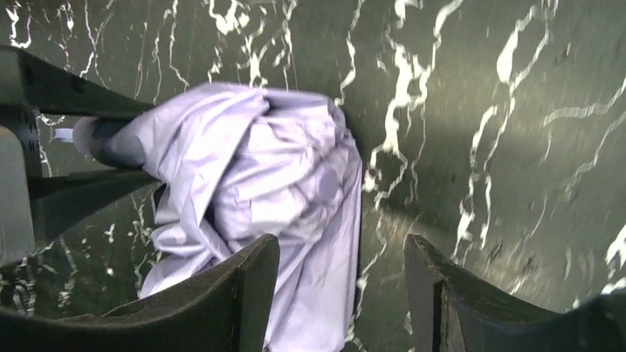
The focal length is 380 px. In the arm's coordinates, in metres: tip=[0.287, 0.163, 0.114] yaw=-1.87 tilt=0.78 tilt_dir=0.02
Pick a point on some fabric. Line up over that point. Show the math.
Fabric: at (249, 152)
Where the gripper would land: (390, 204)
Gap right in the picture ≈ -0.056 m
Gap up in the picture ≈ 0.034 m
Picture right, in the arm's axes = (cos(yaw), sin(yaw)) = (cos(-1.87), sin(-1.87)) = (-0.295, -0.956)
Picture up, in the arm's axes = (-sin(yaw), cos(yaw)) = (0.956, -0.295)
Move = gap right * picture right + gap up * picture up = -0.056 * (-0.295, -0.956) + 0.034 * (0.956, -0.295) = (0.049, 0.044) m
Target = tip + move = (0.287, 0.163) + (0.049, 0.044) = (0.336, 0.207) m
Length of the move = sqrt(0.049^2 + 0.044^2) = 0.066 m
Lined up already (within 0.02 m)? 0.066 >= 0.02, so no
